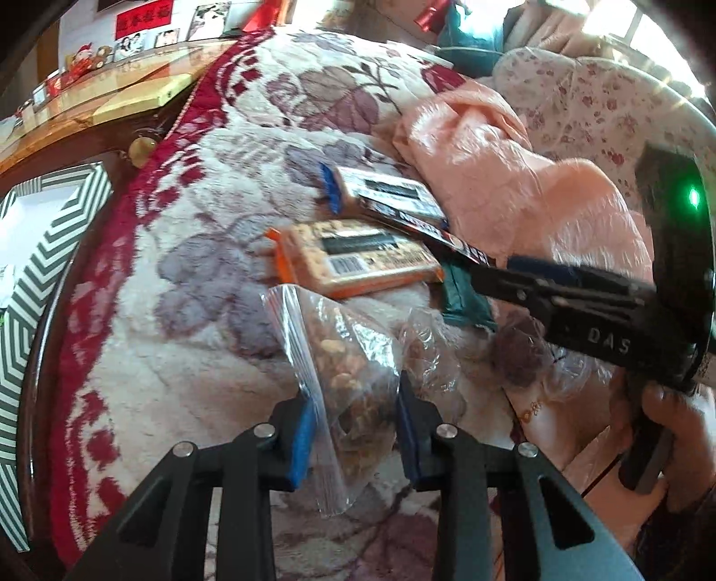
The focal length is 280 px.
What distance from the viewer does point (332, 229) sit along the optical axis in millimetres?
180

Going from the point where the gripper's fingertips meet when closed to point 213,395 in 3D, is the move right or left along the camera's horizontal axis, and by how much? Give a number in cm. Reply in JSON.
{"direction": "left", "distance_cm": 7.5}

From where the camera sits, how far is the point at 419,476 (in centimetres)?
6.4

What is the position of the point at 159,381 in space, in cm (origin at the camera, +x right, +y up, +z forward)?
(-11.1, -4.2, 12.3)

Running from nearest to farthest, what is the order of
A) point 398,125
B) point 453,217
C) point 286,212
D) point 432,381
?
point 432,381 → point 286,212 → point 453,217 → point 398,125

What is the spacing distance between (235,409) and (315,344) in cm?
6.5

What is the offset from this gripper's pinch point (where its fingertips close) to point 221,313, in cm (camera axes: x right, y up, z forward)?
(-7.3, 3.2, 1.0)

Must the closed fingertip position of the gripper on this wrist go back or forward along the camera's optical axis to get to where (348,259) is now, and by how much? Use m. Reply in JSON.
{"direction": "forward", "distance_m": 0.040}

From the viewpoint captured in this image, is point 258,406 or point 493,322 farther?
point 493,322

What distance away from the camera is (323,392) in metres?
0.104

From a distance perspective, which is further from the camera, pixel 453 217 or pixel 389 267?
pixel 453 217

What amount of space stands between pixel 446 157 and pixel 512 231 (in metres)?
0.117

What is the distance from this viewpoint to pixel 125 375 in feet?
0.388

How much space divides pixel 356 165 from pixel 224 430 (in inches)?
11.32

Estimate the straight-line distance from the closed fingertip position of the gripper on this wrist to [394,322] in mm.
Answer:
55

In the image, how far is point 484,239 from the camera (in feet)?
0.796

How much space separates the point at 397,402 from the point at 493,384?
0.129 m

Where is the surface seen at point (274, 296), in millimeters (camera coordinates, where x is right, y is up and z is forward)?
(-33, 5, 111)

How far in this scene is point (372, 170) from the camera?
0.291m

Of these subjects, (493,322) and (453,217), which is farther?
(453,217)

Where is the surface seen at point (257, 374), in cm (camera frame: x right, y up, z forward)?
(-5.3, -3.6, 14.1)

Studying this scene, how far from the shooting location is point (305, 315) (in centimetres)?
11.2

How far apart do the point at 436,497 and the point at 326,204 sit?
234mm

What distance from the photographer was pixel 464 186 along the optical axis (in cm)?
24.9

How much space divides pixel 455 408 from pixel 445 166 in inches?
9.86

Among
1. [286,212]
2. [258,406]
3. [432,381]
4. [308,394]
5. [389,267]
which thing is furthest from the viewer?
[286,212]

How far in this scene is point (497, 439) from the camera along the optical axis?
0.170m
